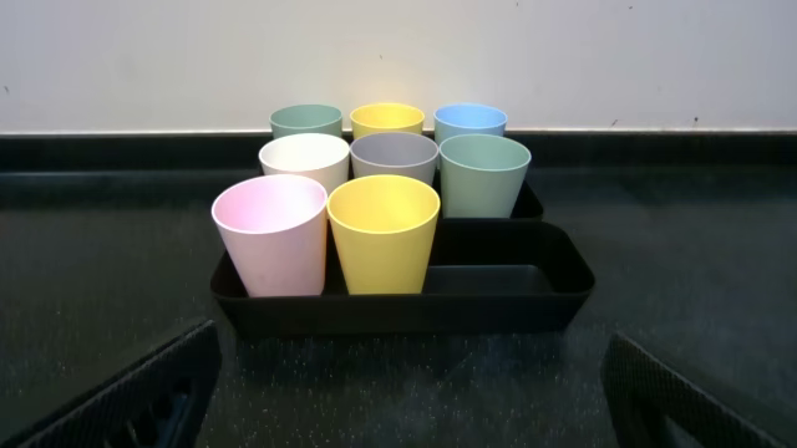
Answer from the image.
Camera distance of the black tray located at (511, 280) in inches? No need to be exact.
13 inches
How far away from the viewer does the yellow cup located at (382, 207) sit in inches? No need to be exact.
12 inches
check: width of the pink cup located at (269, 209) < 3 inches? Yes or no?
yes
